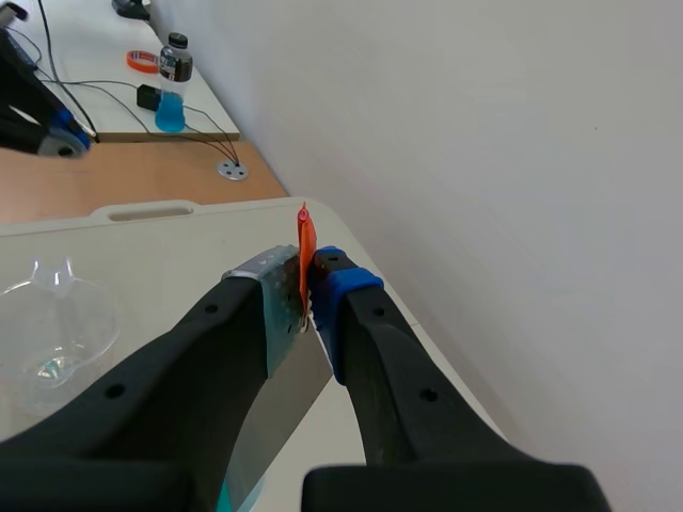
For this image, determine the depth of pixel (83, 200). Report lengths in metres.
0.79 m
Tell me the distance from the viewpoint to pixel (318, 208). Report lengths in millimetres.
664 mm
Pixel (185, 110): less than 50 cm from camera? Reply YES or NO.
NO
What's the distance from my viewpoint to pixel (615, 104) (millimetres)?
461 mm
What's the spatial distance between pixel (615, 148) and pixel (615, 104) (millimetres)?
49 mm
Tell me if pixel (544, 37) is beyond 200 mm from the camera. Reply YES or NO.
YES
